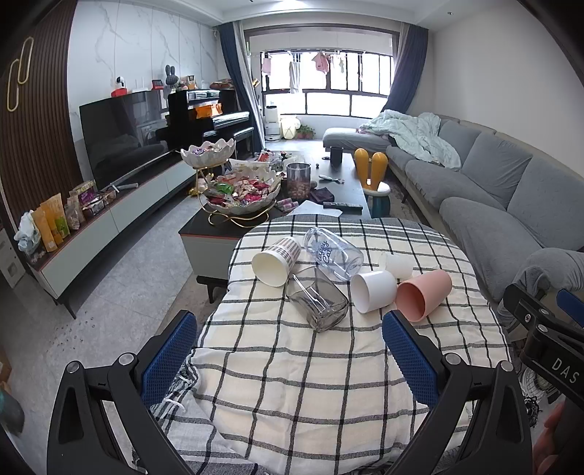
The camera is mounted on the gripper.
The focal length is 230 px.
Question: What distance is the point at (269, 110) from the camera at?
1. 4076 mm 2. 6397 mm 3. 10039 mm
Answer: 1

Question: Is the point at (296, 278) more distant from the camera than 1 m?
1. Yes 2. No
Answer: 2

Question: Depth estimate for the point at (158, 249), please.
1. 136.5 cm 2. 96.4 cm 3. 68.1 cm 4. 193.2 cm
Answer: 1

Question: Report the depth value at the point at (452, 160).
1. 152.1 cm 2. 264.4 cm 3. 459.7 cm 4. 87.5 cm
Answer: 1

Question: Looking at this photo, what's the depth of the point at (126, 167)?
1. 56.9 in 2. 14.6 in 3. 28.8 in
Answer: 1

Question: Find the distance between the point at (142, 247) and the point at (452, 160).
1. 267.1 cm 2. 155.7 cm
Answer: 1

